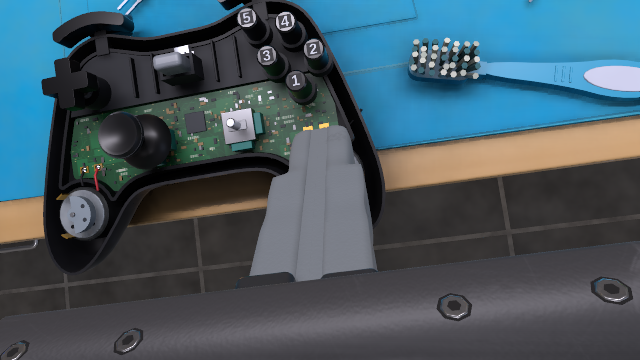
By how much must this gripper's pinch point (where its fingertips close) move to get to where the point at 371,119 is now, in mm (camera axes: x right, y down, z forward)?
(22, -18, 39)

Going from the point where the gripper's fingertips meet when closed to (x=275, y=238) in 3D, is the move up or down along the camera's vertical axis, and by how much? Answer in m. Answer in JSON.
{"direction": "down", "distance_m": 0.025}

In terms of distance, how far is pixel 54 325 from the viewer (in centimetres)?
7.1

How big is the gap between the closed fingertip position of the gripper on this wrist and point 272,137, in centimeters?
3.3

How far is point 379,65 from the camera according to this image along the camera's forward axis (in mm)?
192

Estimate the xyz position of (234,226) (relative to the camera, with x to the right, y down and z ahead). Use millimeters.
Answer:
(-205, 111, 971)

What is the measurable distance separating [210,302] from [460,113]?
0.502 ft

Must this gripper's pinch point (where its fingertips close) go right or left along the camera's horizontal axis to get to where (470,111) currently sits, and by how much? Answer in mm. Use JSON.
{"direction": "right", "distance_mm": 67}

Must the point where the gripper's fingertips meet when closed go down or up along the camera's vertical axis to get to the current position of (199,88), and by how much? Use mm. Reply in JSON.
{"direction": "up", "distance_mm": 29}

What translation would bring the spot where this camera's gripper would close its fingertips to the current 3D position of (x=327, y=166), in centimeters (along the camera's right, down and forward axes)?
(0.0, 0.7, -3.1)

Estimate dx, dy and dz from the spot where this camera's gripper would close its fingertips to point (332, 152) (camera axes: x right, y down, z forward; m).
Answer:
(0.002, 0.002, -0.024)

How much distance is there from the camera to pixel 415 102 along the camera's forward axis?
0.189m

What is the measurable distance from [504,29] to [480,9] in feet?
0.047

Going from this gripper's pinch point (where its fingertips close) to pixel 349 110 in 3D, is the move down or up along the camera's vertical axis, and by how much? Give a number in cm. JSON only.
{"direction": "up", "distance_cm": 2.0}

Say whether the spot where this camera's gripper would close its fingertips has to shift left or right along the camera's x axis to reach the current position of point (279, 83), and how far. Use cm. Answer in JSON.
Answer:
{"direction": "left", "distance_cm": 1.9}

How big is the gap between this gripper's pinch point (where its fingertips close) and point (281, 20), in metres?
0.052

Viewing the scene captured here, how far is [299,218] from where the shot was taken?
10.3 cm

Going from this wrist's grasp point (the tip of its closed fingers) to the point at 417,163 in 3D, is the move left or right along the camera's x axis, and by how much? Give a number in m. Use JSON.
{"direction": "right", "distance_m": 0.044}

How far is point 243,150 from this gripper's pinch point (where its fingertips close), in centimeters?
4.1

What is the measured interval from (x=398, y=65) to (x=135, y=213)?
0.149m
